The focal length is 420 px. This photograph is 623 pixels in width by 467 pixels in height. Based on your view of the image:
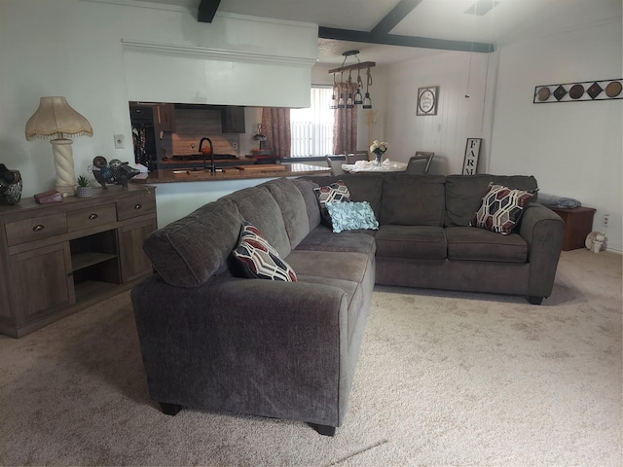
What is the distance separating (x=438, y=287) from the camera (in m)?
3.42

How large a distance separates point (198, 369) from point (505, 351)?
1815mm

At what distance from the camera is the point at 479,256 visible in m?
3.27

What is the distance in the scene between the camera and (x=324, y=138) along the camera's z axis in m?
8.19

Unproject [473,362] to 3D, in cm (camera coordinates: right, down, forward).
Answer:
(93, 74, 245)

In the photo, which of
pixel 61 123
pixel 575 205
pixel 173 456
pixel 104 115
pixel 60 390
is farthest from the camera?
pixel 575 205

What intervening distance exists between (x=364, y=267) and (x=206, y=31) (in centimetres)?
300

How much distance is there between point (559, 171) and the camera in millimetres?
5113

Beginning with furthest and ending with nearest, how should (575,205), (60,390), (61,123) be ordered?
(575,205), (61,123), (60,390)

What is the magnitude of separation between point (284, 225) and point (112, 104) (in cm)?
210

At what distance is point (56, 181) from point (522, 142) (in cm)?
533

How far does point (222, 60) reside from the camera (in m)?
4.37

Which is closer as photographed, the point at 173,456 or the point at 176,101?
the point at 173,456

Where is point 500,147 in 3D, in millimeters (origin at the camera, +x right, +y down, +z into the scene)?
(2662, -1211, 5973)

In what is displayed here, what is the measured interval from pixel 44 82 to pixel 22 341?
2.00 metres

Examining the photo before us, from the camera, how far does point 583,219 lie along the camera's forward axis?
470cm

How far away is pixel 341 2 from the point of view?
4.37m

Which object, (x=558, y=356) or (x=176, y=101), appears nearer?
(x=558, y=356)

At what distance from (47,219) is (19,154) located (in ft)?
2.73

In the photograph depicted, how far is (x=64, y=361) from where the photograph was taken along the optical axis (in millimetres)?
2512

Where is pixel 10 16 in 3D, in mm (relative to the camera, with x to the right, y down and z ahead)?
(-2214, -1599, 3121)

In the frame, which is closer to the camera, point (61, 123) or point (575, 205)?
point (61, 123)

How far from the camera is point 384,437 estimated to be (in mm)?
1863
